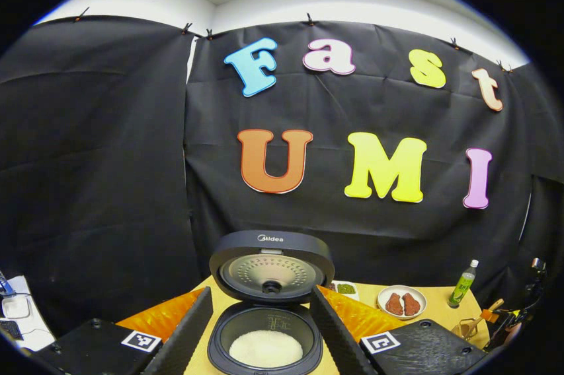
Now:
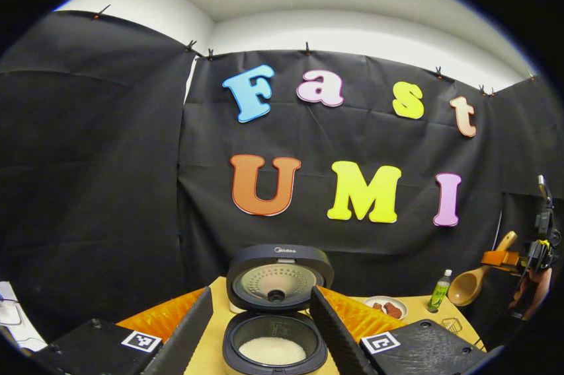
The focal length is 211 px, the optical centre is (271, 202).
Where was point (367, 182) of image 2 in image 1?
[389, 156]
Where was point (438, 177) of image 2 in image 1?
[467, 152]
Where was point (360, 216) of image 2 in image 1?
[381, 194]
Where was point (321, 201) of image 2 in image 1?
[338, 176]
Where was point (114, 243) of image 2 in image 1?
[121, 229]
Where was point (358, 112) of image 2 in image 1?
[373, 80]
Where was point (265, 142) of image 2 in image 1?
[273, 116]
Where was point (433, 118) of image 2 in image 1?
[456, 88]
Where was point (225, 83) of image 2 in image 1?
[226, 59]
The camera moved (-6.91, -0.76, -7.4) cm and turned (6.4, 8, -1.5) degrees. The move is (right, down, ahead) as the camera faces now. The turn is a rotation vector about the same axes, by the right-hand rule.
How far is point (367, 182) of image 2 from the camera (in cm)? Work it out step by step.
In image 1: (389, 156)
Lens distortion: too large to triangulate
Estimated depth ~ 85.9 cm
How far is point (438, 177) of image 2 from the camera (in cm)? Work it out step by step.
In image 1: (467, 152)
Lens distortion: too large to triangulate
Estimated depth ~ 74.1 cm
